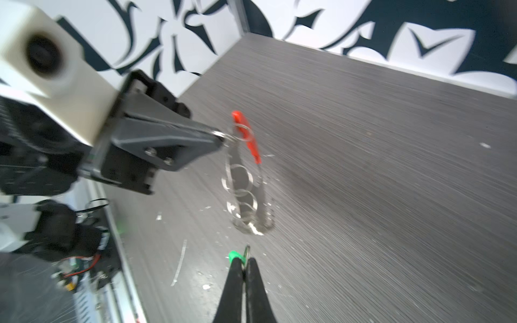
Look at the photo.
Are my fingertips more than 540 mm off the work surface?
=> No.
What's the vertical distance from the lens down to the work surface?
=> Approx. 345 mm.
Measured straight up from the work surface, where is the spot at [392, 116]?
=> Approx. 0 mm.
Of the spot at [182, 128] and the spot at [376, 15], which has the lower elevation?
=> The spot at [376, 15].
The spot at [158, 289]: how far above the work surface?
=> Approx. 0 mm.
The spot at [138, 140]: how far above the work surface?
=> Approx. 266 mm.
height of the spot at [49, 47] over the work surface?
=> Approx. 326 mm.
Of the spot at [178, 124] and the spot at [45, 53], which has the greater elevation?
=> The spot at [45, 53].
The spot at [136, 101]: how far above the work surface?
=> Approx. 275 mm.
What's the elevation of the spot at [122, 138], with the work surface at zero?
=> Approx. 270 mm.
